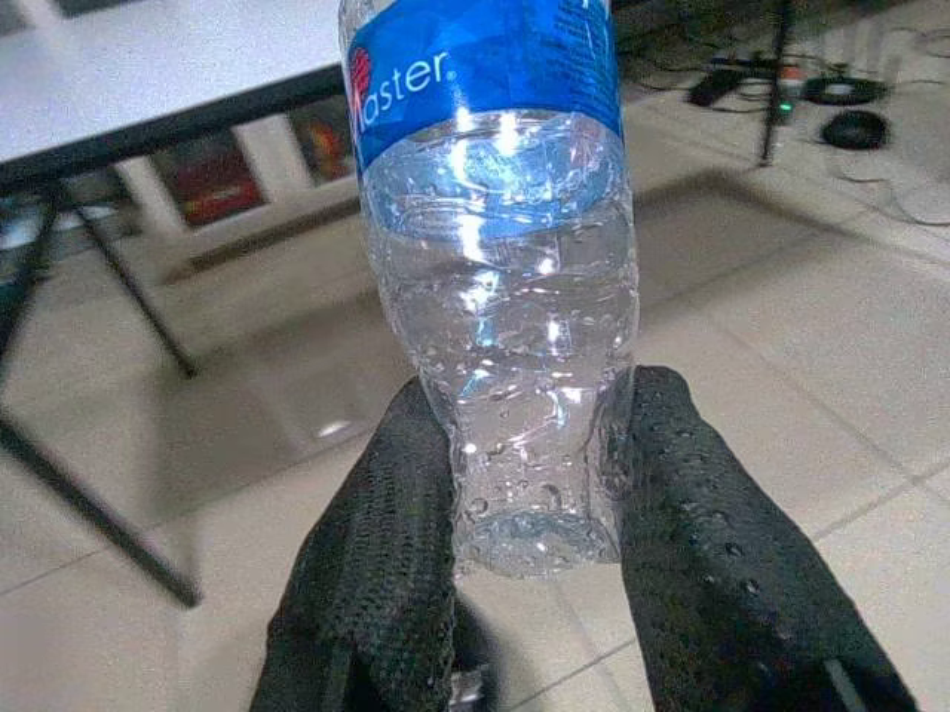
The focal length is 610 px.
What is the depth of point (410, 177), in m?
0.083
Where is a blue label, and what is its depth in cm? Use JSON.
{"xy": [431, 58], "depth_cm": 8.0}
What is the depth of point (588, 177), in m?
0.084
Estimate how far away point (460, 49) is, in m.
0.079
